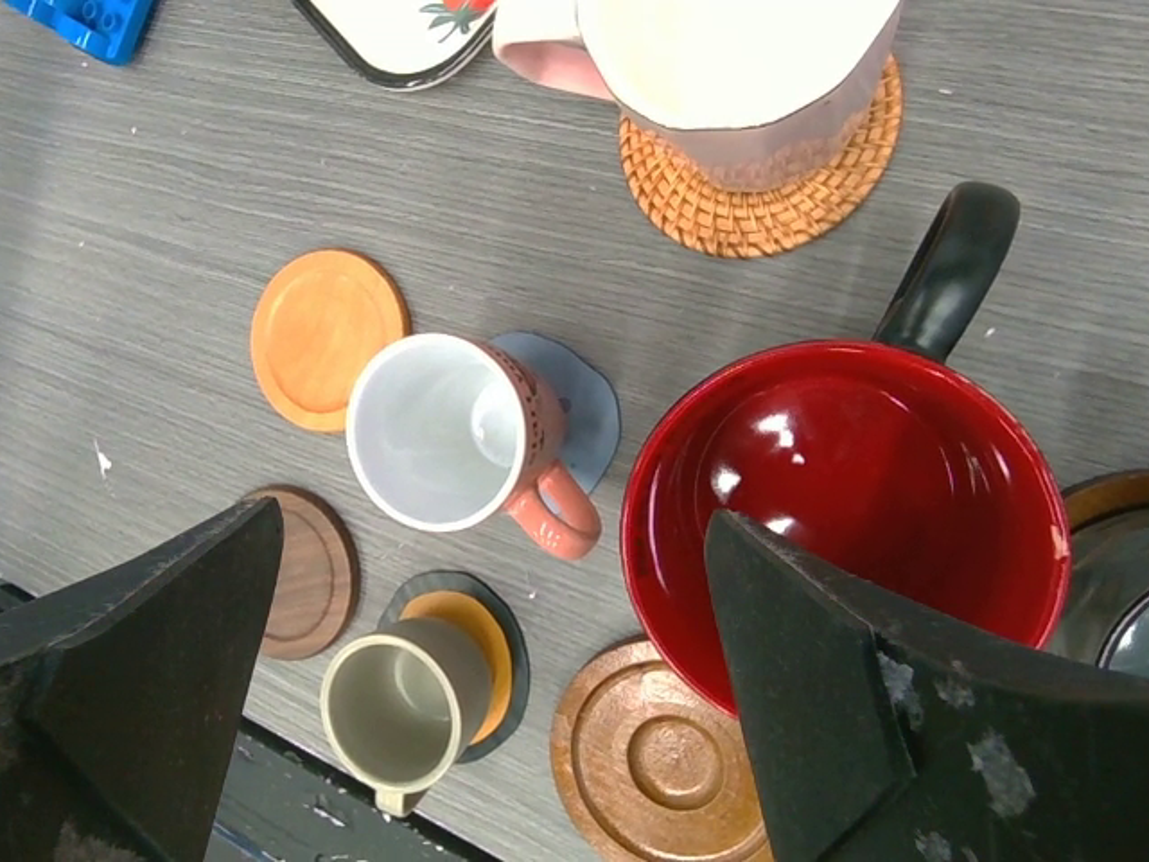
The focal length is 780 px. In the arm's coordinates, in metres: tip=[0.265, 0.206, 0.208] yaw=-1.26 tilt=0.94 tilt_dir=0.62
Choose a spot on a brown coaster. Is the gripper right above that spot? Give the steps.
Brown coaster: pixel (722, 223)
Where the gripper would land: (670, 473)
Error right in the picture ≈ 0.023 m
Error up in the picture ≈ 0.101 m
Picture right, in the arm's axes = (cos(yaw), sin(yaw)) = (cos(-1.26), sin(-1.26)) = (0.306, -0.952)
Picture up, in the arm's axes = (-sin(yaw), cos(yaw)) = (0.952, 0.306)
Move = error right * picture right + error up * picture up = 0.023 * (0.306, -0.952) + 0.101 * (0.952, 0.306) = (0.103, 0.009) m
Goal = tip + move = (0.265, 0.206) + (0.103, 0.009) = (0.368, 0.215) m
Length of the move = sqrt(0.103^2 + 0.009^2) = 0.103 m
Lined up (within 0.02 m)? 0.103 >= 0.02, so no
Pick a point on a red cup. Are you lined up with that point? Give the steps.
Red cup: pixel (837, 439)
Where the gripper would land: (670, 473)
Error right in the picture ≈ 0.066 m
Error up in the picture ≈ 0.015 m
Picture right, in the arm's axes = (cos(yaw), sin(yaw)) = (cos(-1.26), sin(-1.26)) = (0.306, -0.952)
Picture up, in the arm's axes = (-sin(yaw), cos(yaw)) = (0.952, 0.306)
Move = error right * picture right + error up * picture up = 0.066 * (0.306, -0.952) + 0.015 * (0.952, 0.306) = (0.034, -0.058) m
Goal = tip + move = (0.265, 0.206) + (0.034, -0.058) = (0.299, 0.148) m
Length of the move = sqrt(0.034^2 + (-0.058)^2) = 0.067 m
Lined up (within 0.02 m)? 0.067 >= 0.02, so no
